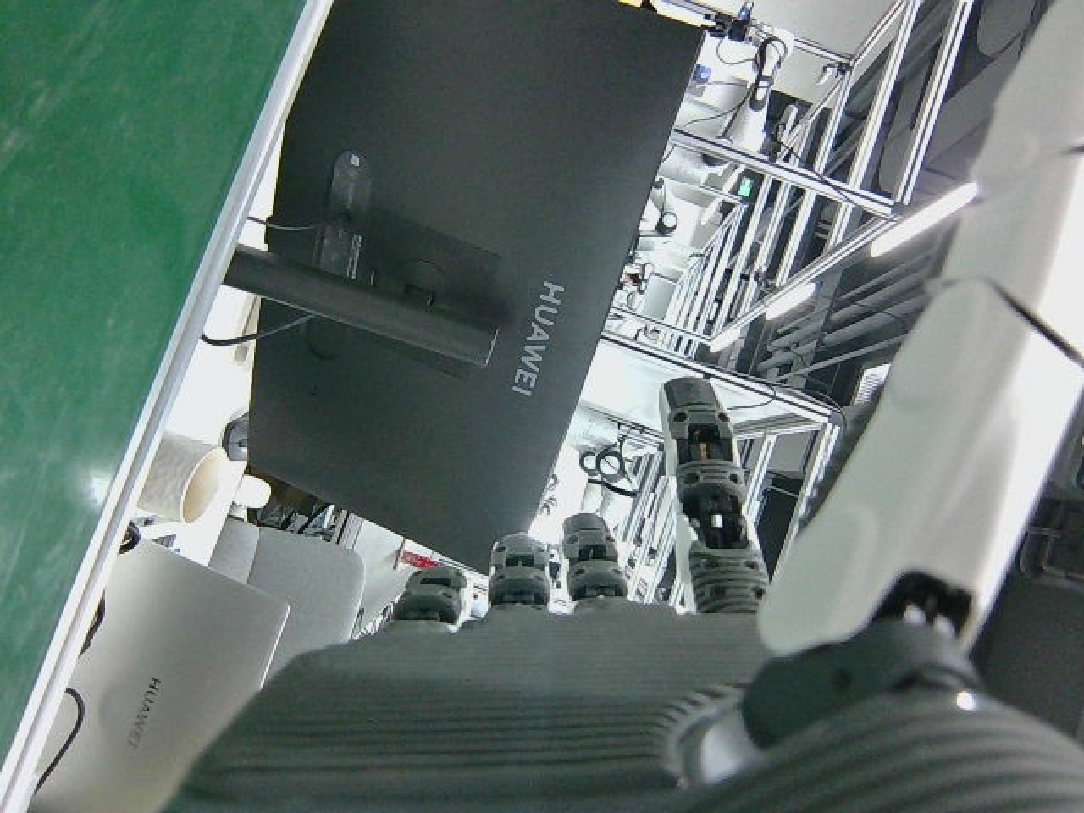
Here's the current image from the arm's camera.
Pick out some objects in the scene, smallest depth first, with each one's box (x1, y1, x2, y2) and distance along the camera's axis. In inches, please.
1. black Huawei monitor: [251, 0, 701, 569]; 24.9 in
2. white paper cup: [137, 432, 229, 523]; 29.7 in
3. silver Huawei laptop: [30, 542, 288, 813]; 31.0 in
4. gray office chair: [210, 517, 364, 676]; 66.6 in

